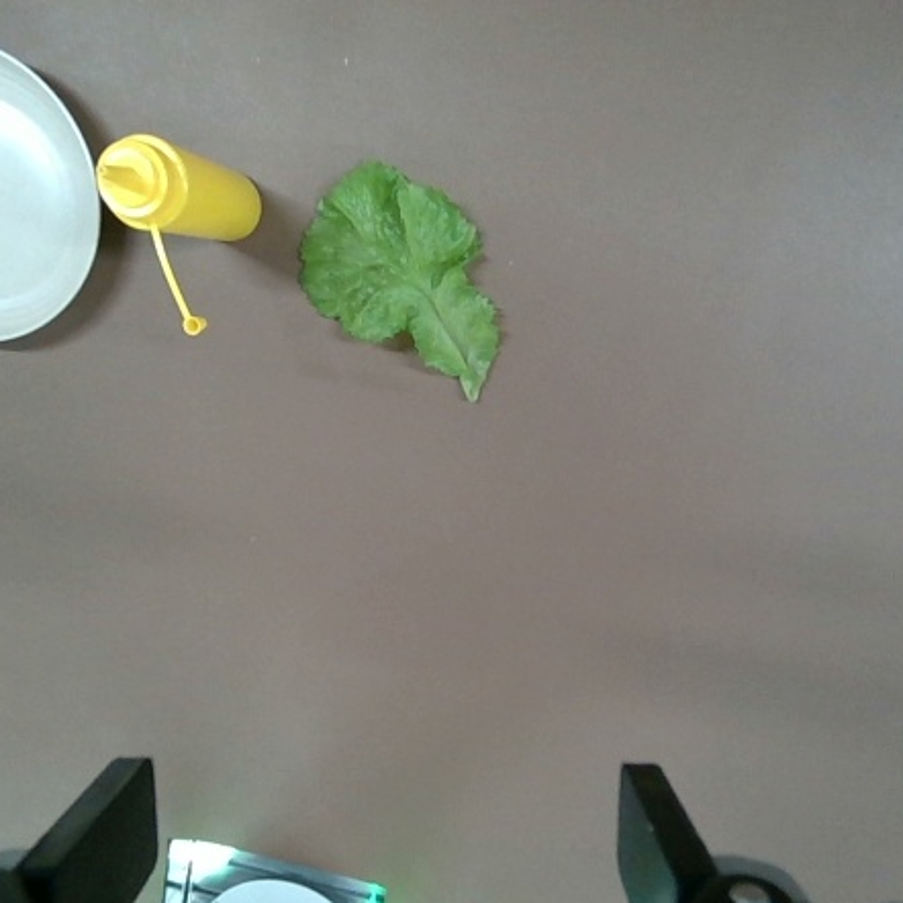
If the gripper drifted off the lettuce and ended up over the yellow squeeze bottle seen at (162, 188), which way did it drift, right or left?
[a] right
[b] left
[b]
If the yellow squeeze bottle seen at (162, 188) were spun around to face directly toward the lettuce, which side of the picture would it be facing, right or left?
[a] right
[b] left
[a]
